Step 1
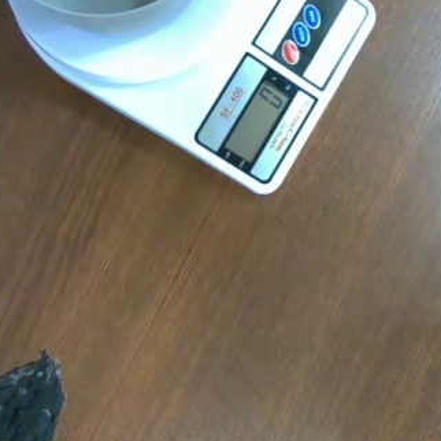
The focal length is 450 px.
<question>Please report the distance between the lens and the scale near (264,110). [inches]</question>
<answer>11.3 in</answer>
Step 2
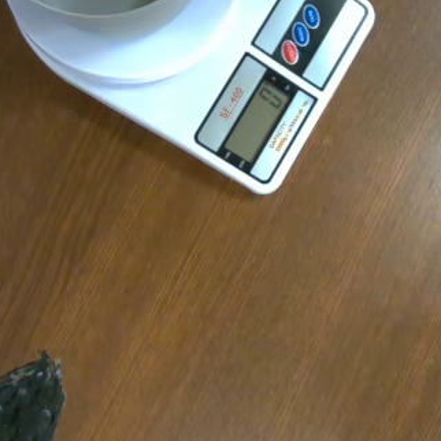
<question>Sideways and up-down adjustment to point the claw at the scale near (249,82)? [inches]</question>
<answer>left: 0.7 in, up: 1.3 in</answer>
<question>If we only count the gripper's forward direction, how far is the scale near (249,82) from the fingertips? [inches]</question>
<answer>9.0 in</answer>
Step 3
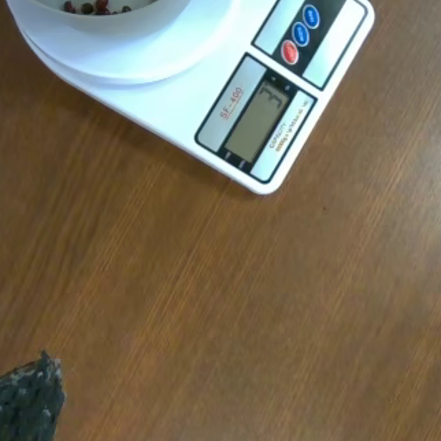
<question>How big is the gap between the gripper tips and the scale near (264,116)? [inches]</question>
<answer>8.7 in</answer>
